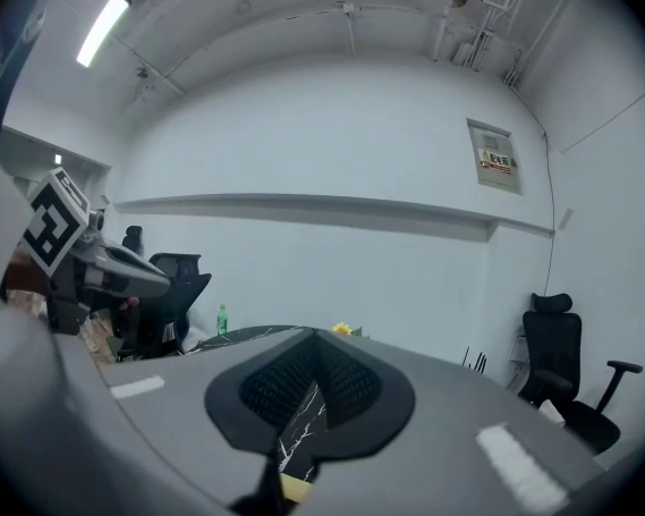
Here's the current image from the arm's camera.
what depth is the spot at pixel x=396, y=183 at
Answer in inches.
Approx. 36.0 inches.
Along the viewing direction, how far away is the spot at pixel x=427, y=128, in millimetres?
Approx. 859 millimetres.
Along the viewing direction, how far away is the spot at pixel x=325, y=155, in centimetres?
Approx. 98.5 centimetres.
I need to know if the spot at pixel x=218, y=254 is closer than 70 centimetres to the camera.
No.
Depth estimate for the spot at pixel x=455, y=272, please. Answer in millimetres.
Approx. 973 millimetres.
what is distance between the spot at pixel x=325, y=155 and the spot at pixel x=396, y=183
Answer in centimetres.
Approx. 47.3 centimetres.
